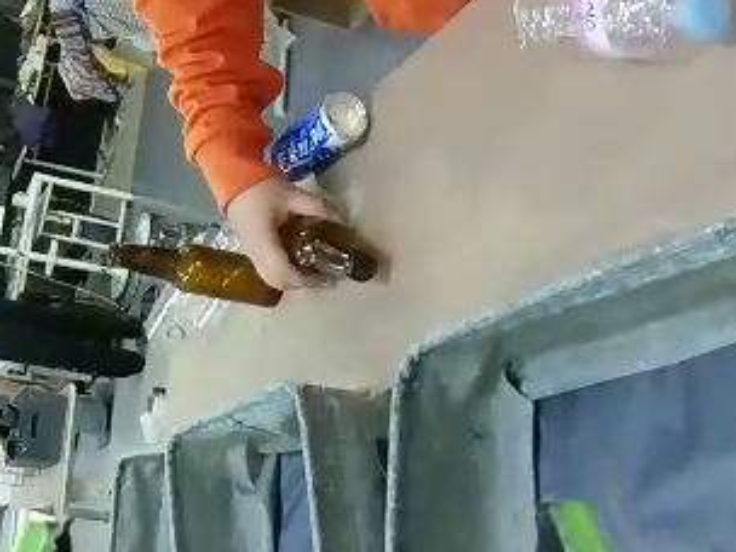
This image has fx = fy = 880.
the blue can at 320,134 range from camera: 82.8 cm.
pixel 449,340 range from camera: 50.7 cm.
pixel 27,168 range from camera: 612.4 cm.
